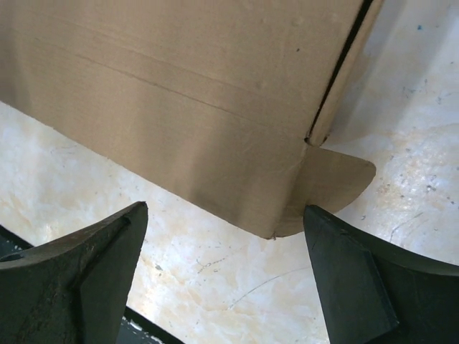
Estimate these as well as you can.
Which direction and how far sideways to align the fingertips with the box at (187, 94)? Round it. 2 centimetres left
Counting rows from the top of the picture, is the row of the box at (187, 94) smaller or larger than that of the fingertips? smaller
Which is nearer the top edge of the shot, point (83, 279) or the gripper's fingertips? the gripper's fingertips
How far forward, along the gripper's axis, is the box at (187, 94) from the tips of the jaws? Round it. roughly 5 centimetres
